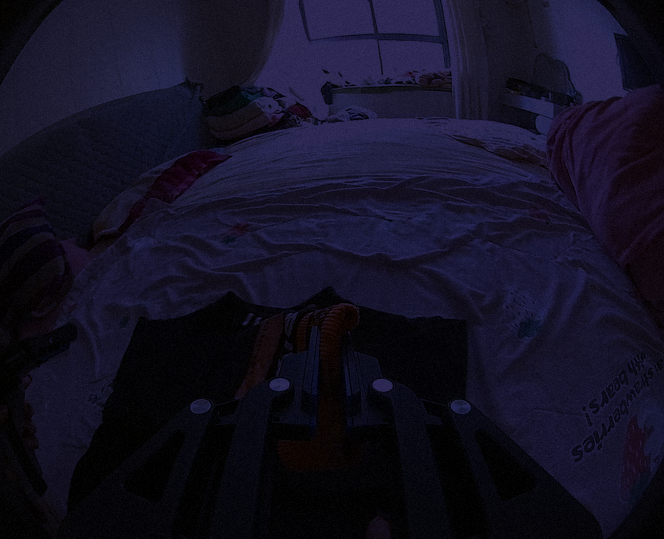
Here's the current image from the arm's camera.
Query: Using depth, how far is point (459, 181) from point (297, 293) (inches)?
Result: 16.2
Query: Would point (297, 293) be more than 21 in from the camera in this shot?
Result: no
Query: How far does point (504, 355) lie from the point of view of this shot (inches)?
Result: 7.8
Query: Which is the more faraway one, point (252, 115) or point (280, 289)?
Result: point (252, 115)
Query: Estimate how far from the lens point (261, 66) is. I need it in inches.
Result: 65.7
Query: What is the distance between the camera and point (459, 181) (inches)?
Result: 18.5
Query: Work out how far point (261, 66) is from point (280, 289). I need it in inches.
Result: 92.8
